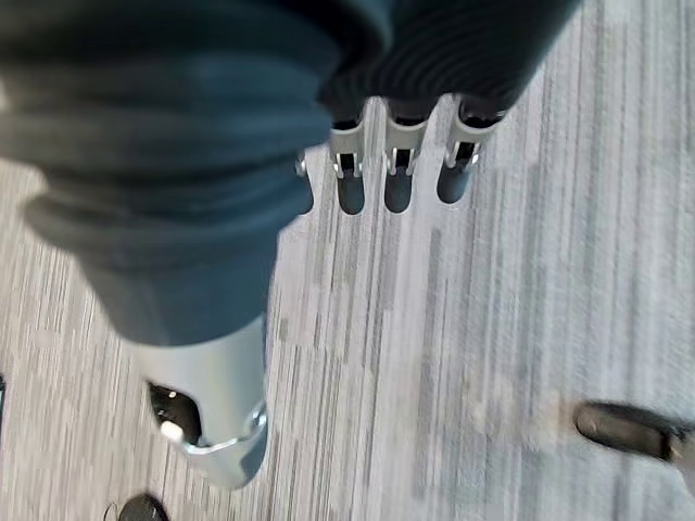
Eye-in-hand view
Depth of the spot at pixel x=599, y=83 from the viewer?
546 mm

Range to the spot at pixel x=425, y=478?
640 mm

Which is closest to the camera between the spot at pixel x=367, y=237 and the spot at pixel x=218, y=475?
the spot at pixel x=218, y=475

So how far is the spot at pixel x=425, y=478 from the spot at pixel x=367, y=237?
483 mm

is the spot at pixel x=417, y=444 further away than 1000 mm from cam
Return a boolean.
false

